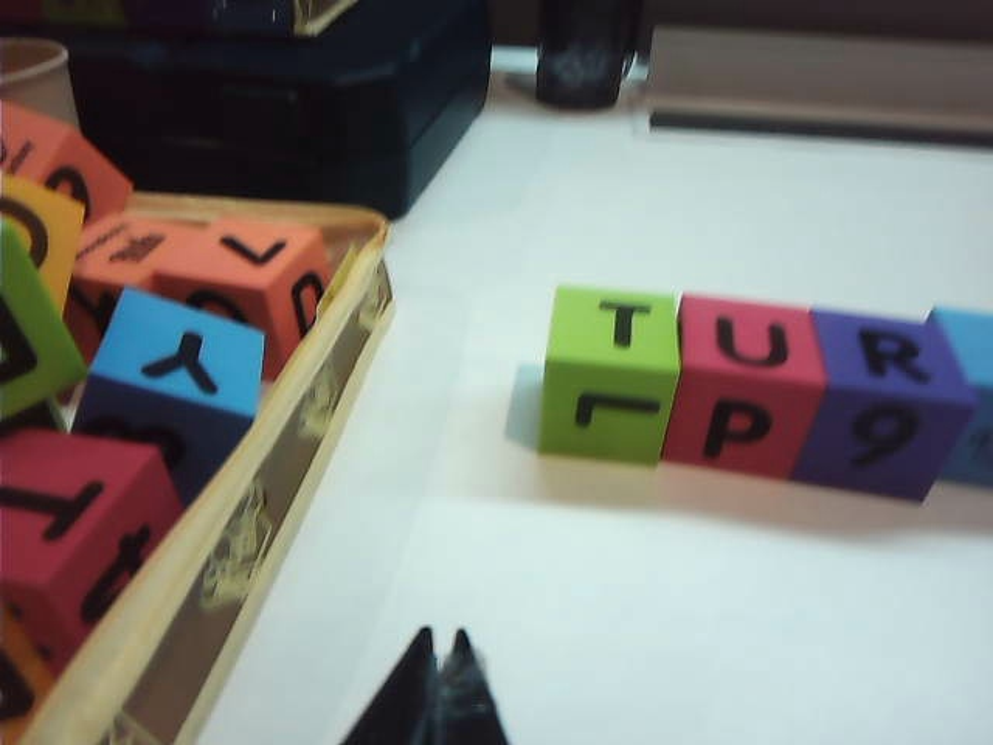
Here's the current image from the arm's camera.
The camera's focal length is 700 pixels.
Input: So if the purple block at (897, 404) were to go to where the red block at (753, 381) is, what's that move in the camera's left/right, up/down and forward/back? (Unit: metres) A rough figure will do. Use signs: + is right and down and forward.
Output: (-0.05, -0.01, 0.00)
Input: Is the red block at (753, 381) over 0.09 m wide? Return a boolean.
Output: False
